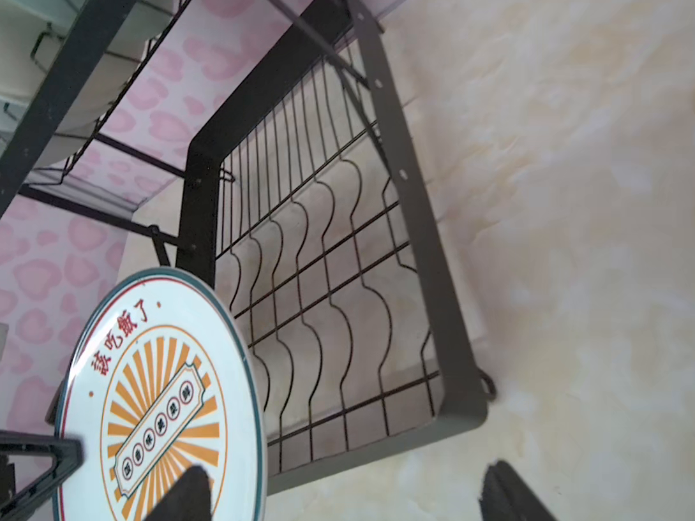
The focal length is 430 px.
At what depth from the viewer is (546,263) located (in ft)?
0.874

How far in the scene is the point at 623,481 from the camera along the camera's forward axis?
21.1 cm

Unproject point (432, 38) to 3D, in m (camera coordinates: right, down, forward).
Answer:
(0.080, -0.196, 0.398)

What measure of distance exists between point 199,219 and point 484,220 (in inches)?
13.77

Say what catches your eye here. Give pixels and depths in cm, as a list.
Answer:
- sunburst plate (157,410): 23.3 cm

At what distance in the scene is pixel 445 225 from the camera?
325 millimetres

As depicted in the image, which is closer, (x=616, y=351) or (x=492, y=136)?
(x=616, y=351)

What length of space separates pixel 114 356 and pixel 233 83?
1.489 ft

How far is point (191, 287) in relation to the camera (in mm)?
218

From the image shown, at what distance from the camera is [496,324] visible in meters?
0.277

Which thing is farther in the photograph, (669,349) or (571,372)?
(571,372)

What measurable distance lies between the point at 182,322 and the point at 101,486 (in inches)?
4.52

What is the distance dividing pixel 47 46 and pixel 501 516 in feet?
1.036

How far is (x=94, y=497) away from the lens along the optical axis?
0.254 metres

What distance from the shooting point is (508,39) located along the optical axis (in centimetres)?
33.7

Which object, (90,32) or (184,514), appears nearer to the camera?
(184,514)

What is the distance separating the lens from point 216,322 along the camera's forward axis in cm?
20.5

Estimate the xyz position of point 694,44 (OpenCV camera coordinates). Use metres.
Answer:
(0.199, -0.117, 0.245)
